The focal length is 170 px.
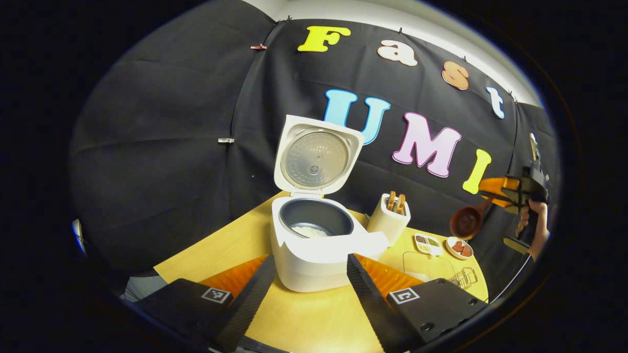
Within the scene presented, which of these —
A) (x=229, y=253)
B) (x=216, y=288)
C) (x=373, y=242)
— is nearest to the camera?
(x=216, y=288)

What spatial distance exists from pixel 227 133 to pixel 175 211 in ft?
1.86

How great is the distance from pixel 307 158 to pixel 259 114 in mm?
589

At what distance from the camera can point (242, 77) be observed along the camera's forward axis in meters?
0.73

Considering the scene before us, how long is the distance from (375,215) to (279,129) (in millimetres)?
665

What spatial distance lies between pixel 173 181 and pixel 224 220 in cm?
51.3

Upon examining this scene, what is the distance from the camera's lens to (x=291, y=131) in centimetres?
39.6

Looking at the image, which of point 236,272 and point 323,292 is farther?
point 323,292

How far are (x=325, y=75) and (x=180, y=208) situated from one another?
109.5 cm

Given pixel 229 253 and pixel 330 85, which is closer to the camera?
pixel 229 253

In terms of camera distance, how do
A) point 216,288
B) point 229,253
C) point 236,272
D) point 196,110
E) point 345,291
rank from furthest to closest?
point 196,110 > point 229,253 > point 345,291 > point 236,272 > point 216,288

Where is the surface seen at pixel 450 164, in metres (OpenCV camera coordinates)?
(0.731, -0.084, 0.657)

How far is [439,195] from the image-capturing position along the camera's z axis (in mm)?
713

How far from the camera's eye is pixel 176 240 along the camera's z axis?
611 mm

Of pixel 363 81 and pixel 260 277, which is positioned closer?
pixel 260 277

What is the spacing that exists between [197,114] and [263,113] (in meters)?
0.37

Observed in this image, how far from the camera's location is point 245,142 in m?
0.88

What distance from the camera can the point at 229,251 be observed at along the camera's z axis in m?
0.38

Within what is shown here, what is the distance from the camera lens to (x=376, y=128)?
2.447 feet

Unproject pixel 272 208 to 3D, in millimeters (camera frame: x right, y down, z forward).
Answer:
(-108, 95, 418)

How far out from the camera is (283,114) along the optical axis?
81.0 centimetres

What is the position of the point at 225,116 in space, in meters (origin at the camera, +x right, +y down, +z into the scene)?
(-0.481, -0.384, 0.763)

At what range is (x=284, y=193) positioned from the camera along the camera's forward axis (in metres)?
0.84
